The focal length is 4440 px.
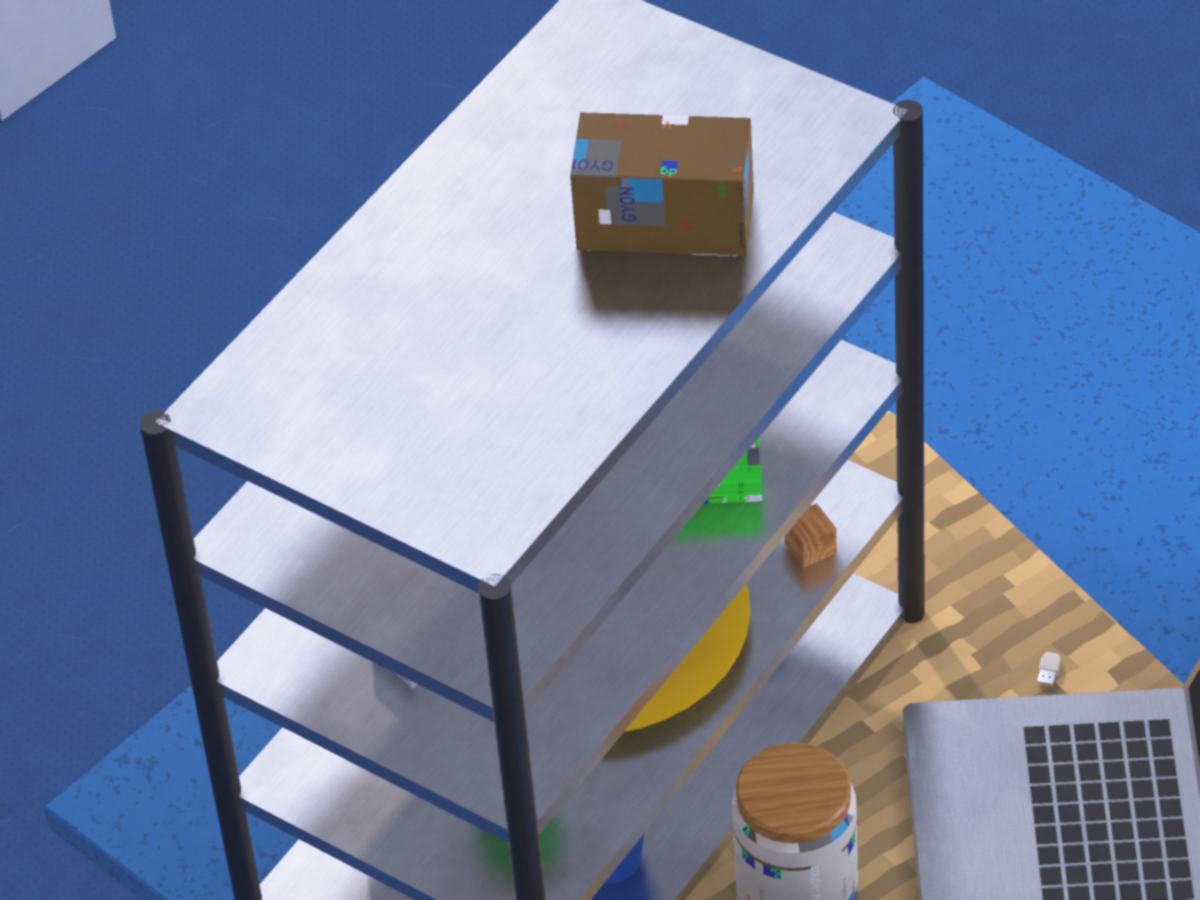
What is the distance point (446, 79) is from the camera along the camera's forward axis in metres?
5.164

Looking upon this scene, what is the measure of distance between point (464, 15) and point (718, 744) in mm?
2002

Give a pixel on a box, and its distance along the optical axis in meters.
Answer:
(662, 183), 2.952 meters

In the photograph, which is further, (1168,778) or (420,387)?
(1168,778)

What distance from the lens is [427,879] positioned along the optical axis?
3.157m

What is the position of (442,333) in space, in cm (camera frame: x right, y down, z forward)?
(-10.5, -7.8, 296.4)

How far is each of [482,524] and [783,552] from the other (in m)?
0.537

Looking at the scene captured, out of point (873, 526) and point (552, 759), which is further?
point (873, 526)

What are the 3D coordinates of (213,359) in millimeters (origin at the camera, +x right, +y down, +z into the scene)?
(-425, -100, 4886)

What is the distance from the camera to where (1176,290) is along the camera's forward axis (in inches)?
145.81

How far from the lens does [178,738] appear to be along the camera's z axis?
344.5 cm

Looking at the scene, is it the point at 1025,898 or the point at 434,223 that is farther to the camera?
the point at 1025,898

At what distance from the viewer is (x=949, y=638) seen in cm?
346.8

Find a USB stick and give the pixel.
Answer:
[1048, 669]

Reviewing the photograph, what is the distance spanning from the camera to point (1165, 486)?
11.681 ft

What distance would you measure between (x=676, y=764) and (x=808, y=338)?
0.331m

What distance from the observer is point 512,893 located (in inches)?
123.79

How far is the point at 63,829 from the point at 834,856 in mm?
618

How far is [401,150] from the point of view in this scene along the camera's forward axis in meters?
5.089
